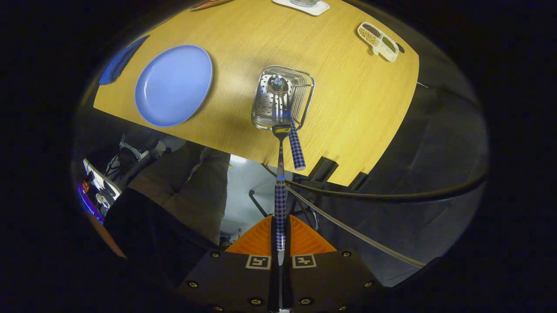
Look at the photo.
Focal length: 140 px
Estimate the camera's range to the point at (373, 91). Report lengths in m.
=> roughly 0.276 meters
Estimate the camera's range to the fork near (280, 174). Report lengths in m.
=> roughly 0.149 meters
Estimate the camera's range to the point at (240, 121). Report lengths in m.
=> roughly 0.283 meters
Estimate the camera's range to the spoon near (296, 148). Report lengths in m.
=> roughly 0.179 meters
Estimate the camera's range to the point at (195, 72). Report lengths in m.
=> roughly 0.187 meters
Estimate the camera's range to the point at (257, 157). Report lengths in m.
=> roughly 0.341 meters
